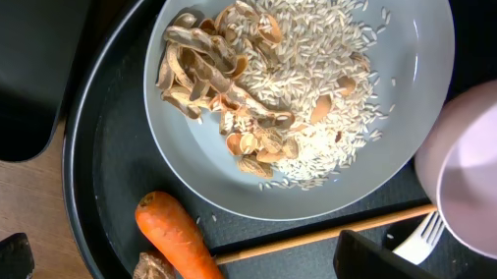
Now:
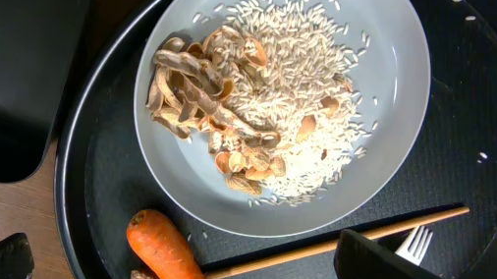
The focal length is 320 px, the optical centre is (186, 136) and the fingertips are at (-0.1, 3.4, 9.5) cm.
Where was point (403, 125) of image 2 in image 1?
[421, 107]
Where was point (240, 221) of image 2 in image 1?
[250, 204]
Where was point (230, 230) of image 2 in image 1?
[240, 213]
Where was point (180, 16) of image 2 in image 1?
out of view
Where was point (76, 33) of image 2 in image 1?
[83, 9]
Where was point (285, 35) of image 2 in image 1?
[301, 11]
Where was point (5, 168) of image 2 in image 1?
[13, 147]
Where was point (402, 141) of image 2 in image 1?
[419, 124]
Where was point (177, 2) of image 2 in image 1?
out of view
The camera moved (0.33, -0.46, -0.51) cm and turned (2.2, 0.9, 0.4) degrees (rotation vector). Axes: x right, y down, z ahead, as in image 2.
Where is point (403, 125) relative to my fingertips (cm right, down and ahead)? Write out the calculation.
Same point in image 1: (421, 107)
Lens distortion: small
Corrected for the turn = (421, 107) rotated by (-2.2, -0.9, -0.4) degrees = (413, 118)
Parallax in x = 413 − 403 = 10 px
Pixels from centre = 413 − 186 = 227 px
Depth = (focal length × move right − pixels from centre × move ahead) ÷ parallax = (320 × 0.33 − 227 × (-0.51)) ÷ 10 = (105.6 − (-115.77)) ÷ 10 = 221.37 ÷ 10 = 22.1 cm
Right of the camera = (x − centre x) × depth ÷ focal length = (403 − 186) × 22.1 ÷ 320 = 15.0 cm
Down from the camera = (y − centre y) × depth ÷ focal length = (125 − 136) × 22.1 ÷ 320 = -0.8 cm
From the fingertips = (right, down, depth) − fingertips = (15.0, -0.8, 22.1) − (-0.1, 3.4, 9.5) = (15.1, -4.2, 12.6) cm
Would the fingertips close on that exact spot? no
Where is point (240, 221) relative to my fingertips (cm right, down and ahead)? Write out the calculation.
Same point in image 1: (250, 204)
Lens distortion: small
Corrected for the turn = (250, 204) rotated by (-2.2, -0.9, -0.4) degrees = (246, 216)
Parallax in x = 246 − 240 = 6 px, too small to triangulate
Depth by eye ≈ 23.8 cm
Right of the camera = (x − centre x) × depth ÷ focal length = (240 − 186) × 23.8 ÷ 320 = 4.0 cm
Down from the camera = (y − centre y) × depth ÷ focal length = (221 − 136) × 23.8 ÷ 320 = 6.3 cm
From the fingertips = (right, down, depth) − fingertips = (4.0, 6.3, 23.8) − (-0.1, 3.4, 9.5) = (4.1, 2.9, 14.3) cm
Would the fingertips close on that exact spot? no
